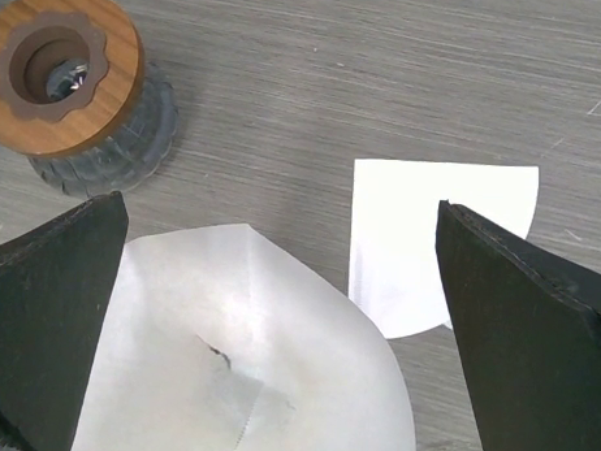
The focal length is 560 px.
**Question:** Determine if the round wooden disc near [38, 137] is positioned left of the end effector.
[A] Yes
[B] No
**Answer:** A

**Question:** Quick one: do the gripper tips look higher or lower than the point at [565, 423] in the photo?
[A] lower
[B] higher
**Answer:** B

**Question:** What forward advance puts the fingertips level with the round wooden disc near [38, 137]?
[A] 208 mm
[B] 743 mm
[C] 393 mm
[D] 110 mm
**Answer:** D

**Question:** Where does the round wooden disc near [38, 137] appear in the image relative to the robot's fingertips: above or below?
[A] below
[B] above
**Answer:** B

